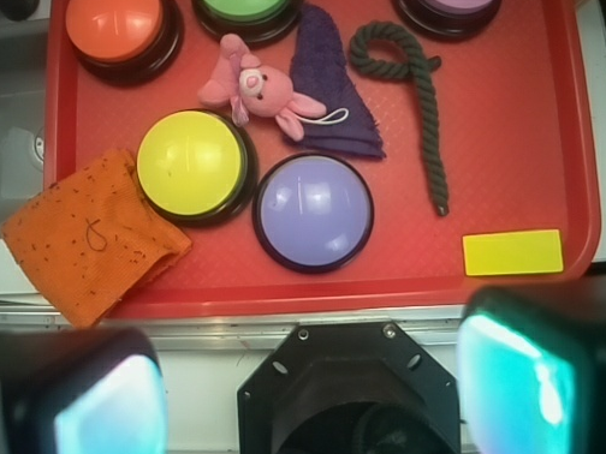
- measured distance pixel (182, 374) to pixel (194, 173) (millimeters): 149
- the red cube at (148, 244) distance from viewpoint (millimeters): no red cube visible
